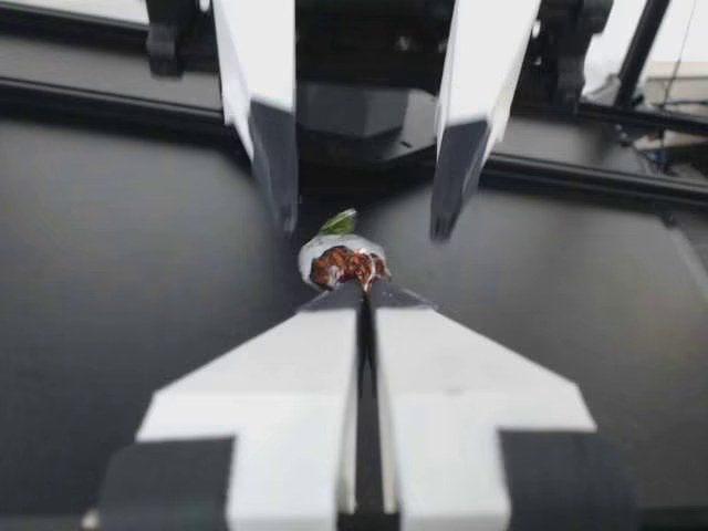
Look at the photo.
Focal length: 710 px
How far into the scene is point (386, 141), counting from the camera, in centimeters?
59.6 cm

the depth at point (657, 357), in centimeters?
47.2 cm

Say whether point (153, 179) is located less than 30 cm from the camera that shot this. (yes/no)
no

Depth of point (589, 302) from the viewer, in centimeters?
50.7 cm

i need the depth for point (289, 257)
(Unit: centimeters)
49.3 cm

